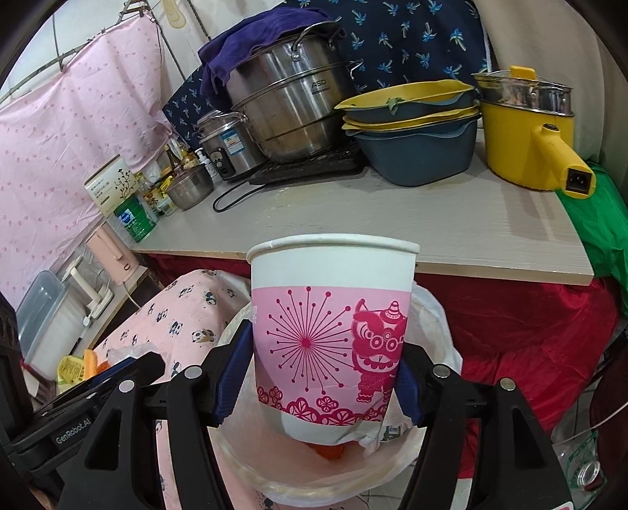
Point to a paper cup, then give the depth in m. Don't guess: give "skip" if it isn't shown. -> 333,334, 0.086 meters
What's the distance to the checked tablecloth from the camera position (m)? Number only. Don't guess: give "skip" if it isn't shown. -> skip
Give a pixel on the trash bin, and its distance along the optical axis in m. Don't guess: give "skip" if it isn't shown. -> 251,463, 0.158 meters
Estimate the camera's range to the point at 260,450. Give it in m. Number only. -> 0.189
Which is the closer of the two, the point at 361,370 or the point at 165,125? -> point at 361,370
